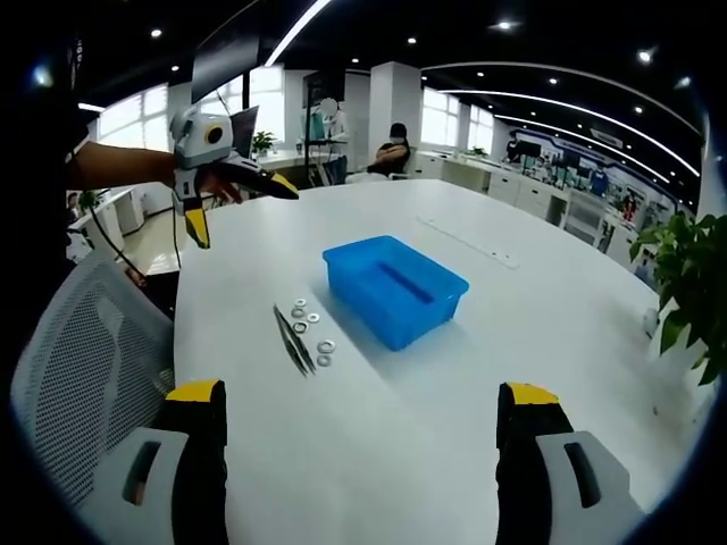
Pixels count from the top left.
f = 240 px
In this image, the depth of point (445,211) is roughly 0.699 m.
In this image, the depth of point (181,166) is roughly 0.211 m.
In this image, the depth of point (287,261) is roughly 0.408 m.
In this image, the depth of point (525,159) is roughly 3.299 m.
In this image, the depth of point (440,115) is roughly 4.407 m.
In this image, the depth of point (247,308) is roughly 0.301 m.
